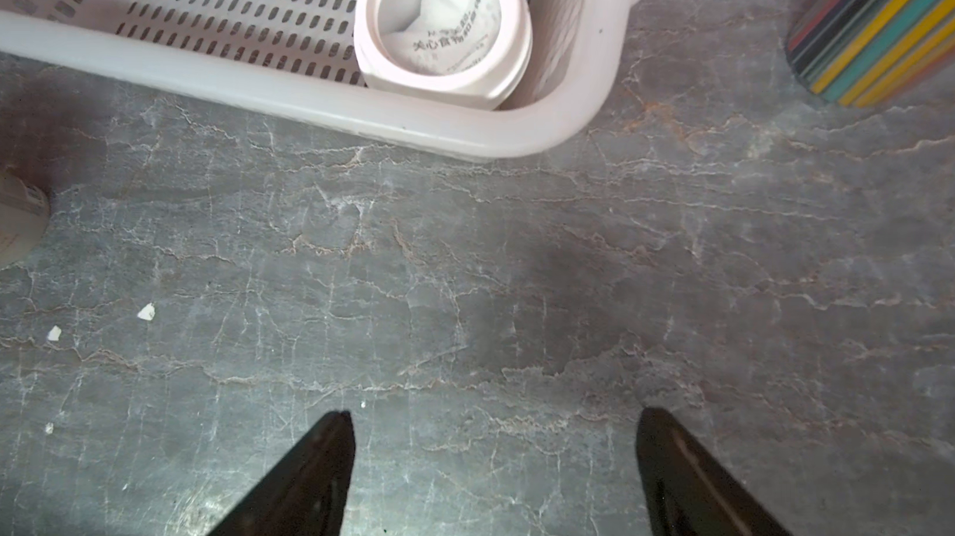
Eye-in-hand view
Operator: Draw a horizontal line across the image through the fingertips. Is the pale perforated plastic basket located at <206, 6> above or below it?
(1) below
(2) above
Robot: (2) above
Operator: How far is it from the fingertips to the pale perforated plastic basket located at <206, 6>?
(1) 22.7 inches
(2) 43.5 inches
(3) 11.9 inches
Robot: (3) 11.9 inches
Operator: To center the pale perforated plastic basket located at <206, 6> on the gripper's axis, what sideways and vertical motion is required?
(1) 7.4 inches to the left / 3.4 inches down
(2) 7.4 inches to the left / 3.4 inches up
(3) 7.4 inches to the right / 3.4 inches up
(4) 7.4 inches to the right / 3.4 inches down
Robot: (2) 7.4 inches to the left / 3.4 inches up
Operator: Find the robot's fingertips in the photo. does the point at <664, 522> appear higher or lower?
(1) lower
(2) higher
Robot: (1) lower
